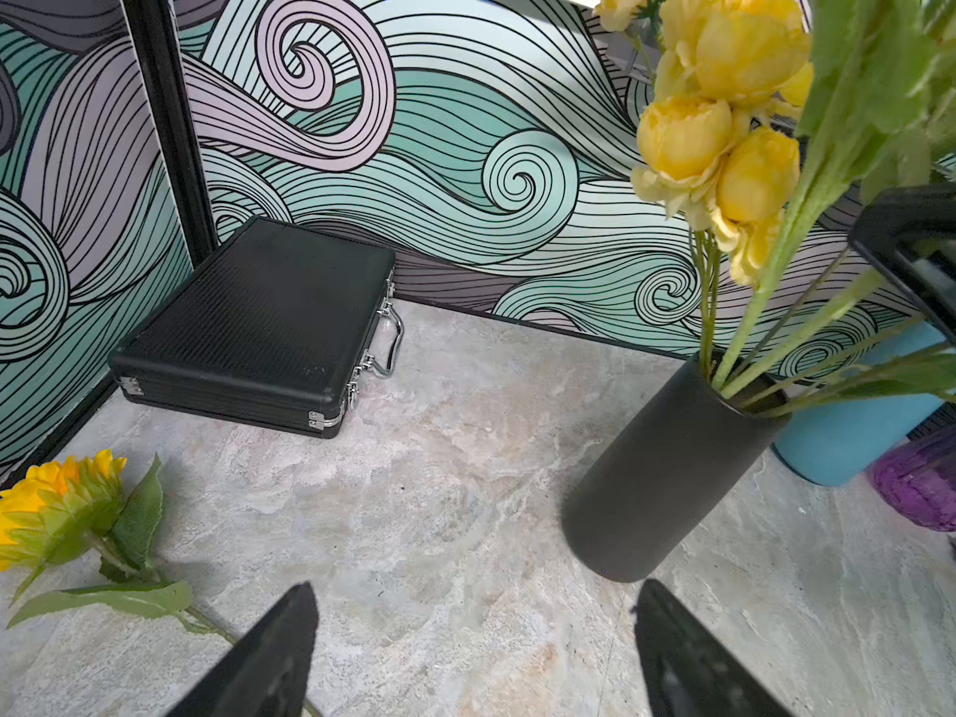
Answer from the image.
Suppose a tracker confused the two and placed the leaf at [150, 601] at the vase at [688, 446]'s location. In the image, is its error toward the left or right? Right.
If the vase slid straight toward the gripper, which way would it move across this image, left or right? Left.
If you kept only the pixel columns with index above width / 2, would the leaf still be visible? No.
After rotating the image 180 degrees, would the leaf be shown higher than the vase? Yes.
